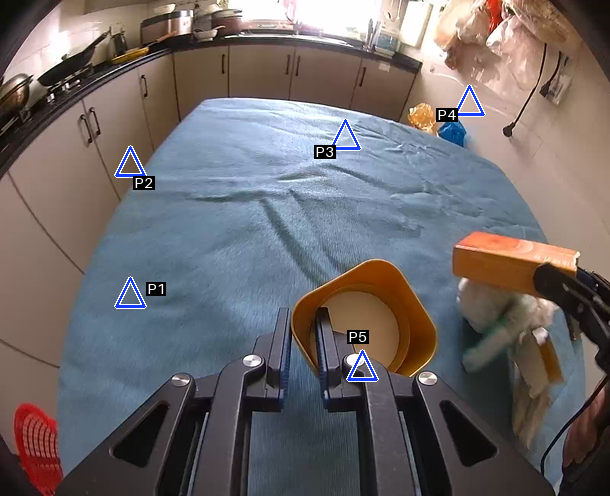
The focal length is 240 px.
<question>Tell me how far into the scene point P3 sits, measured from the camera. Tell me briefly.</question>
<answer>It's roughly 0.302 m from the lens.</answer>
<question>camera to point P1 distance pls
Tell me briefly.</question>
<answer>The camera is 0.133 m from point P1.</answer>
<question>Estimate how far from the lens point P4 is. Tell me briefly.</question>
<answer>Point P4 sits about 0.595 m away.</answer>
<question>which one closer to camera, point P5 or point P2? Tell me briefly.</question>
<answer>That would be point P5.</answer>
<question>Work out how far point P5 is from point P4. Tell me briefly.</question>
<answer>Around 1.040 m, point to point.</answer>
